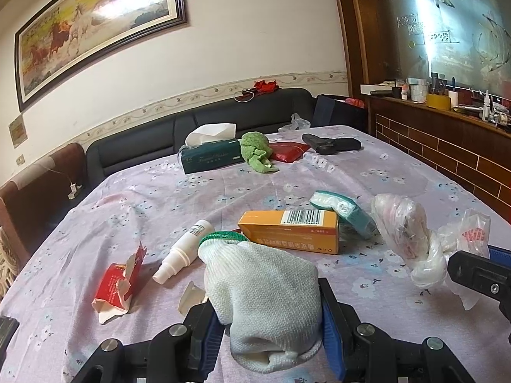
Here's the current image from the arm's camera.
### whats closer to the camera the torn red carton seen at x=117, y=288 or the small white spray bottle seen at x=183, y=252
The torn red carton

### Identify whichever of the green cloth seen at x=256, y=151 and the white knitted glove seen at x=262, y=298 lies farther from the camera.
The green cloth

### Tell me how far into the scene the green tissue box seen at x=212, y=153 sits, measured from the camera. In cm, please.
51.9 centimetres

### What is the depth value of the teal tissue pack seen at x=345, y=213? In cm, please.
22.0 centimetres

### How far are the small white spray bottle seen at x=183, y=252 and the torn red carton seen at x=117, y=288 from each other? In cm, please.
8.6 centimetres

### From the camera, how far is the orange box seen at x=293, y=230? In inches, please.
9.5 inches

